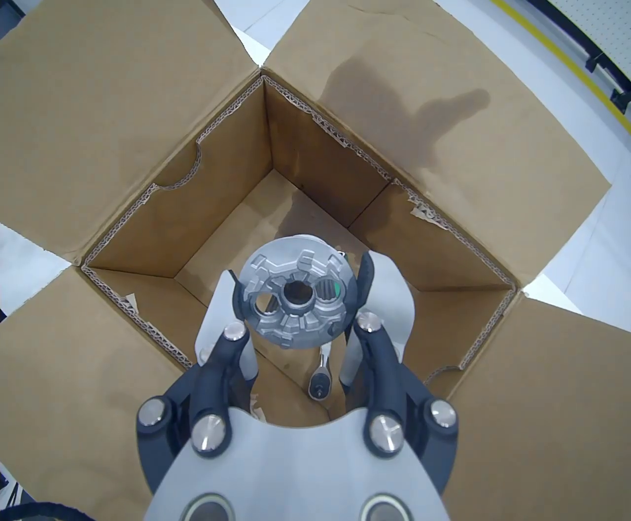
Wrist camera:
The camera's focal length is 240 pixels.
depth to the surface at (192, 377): 7.8 cm
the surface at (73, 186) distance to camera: 16.5 cm
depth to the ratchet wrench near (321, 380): 31.2 cm
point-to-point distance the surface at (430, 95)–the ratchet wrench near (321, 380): 33.0 cm
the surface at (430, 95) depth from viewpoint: 18.7 cm
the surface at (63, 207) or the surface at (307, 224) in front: the surface at (63, 207)
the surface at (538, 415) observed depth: 15.0 cm
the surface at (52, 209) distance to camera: 16.3 cm
